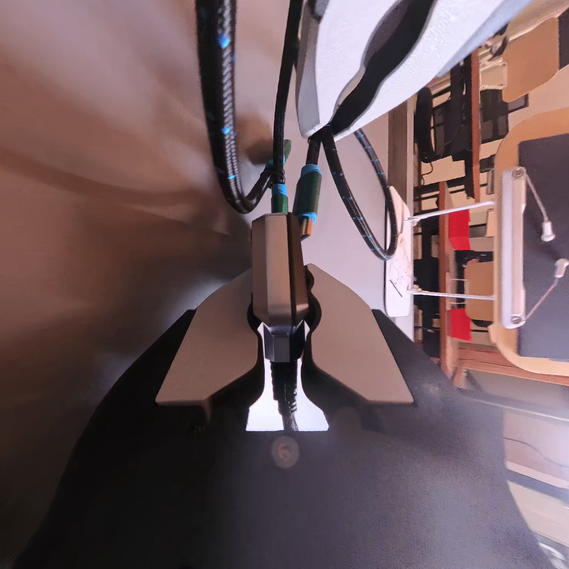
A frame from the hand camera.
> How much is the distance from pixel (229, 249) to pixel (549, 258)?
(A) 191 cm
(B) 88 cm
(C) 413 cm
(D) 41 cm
D
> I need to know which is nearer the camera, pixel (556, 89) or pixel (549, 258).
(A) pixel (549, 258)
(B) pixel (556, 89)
A
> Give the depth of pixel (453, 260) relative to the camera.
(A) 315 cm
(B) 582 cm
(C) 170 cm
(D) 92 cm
C
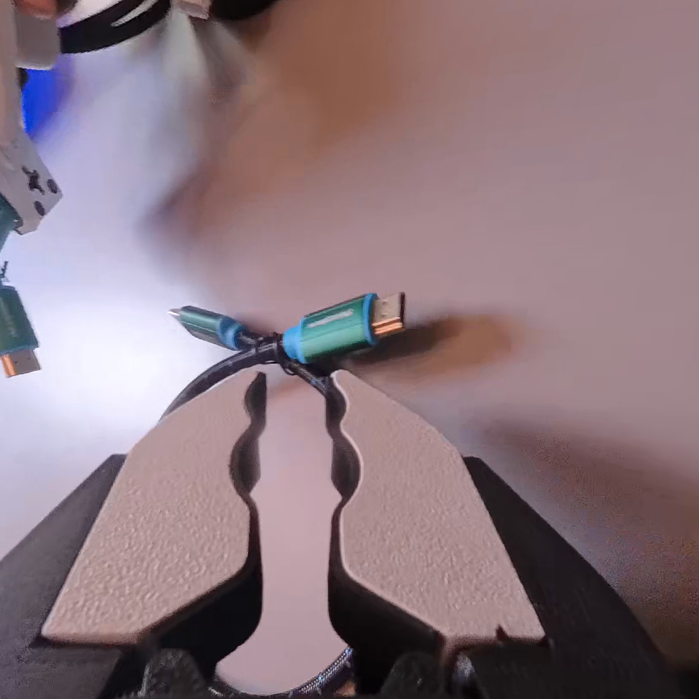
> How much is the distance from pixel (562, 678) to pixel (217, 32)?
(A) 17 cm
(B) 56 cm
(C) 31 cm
C
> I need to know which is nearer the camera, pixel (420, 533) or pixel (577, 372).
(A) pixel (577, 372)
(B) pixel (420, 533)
B
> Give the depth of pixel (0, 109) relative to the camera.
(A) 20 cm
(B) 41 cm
A
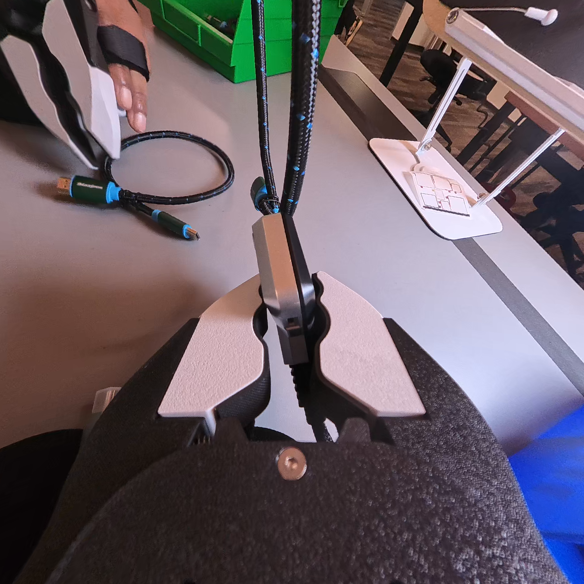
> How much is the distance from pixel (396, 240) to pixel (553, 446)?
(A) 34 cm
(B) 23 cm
B
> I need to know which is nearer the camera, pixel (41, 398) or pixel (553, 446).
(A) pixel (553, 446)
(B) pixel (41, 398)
B
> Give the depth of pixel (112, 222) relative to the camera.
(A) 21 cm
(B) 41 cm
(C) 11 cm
A
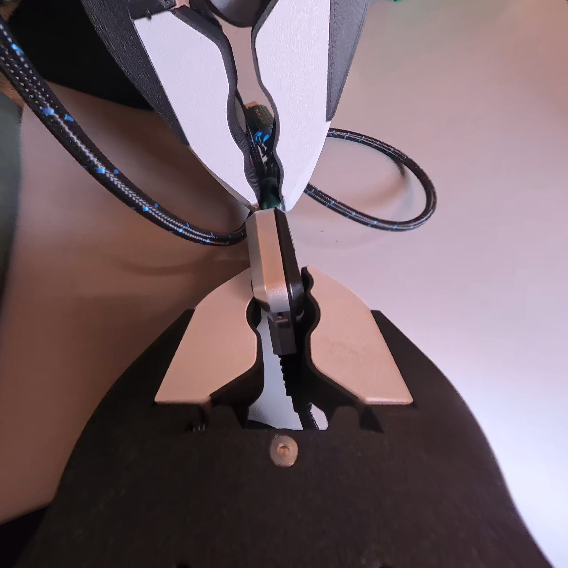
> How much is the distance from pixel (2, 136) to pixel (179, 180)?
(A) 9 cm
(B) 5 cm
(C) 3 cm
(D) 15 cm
D
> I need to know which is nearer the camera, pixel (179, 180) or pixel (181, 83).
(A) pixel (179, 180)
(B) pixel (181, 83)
B
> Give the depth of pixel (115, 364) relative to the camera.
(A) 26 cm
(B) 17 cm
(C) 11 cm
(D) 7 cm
B
